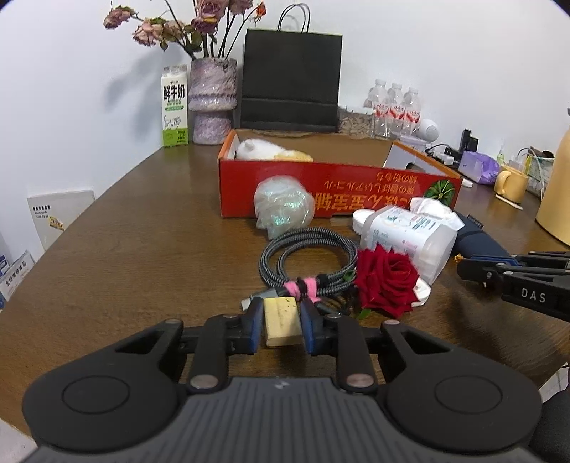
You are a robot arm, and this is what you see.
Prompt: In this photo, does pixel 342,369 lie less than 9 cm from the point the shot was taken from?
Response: yes

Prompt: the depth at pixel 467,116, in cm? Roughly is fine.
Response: approximately 76 cm

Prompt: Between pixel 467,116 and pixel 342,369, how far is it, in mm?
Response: approximately 1105 mm

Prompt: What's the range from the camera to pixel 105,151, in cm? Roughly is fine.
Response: approximately 74 cm

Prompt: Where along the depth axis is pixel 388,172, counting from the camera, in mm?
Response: approximately 294 mm

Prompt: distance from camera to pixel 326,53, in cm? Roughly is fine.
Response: approximately 57 cm

